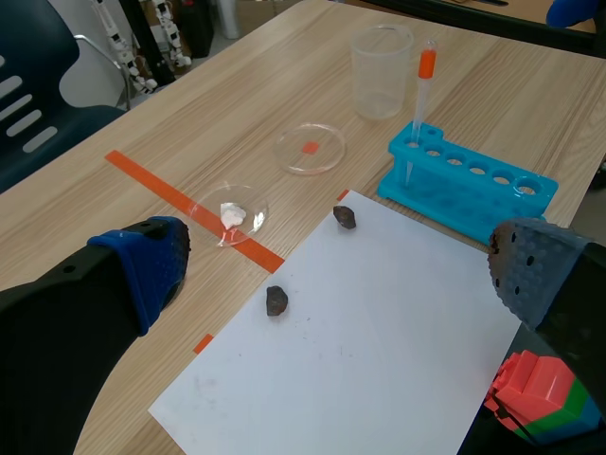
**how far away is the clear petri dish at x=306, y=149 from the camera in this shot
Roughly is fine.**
around 19 inches

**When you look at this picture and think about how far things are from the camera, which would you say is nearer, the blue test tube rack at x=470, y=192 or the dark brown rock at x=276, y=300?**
the dark brown rock

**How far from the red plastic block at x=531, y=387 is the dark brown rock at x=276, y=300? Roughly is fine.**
around 8 inches

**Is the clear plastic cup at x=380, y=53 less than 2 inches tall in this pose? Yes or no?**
no

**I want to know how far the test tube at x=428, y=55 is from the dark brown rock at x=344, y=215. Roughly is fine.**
around 6 inches

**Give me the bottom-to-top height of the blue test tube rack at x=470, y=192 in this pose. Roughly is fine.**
around 3 inches

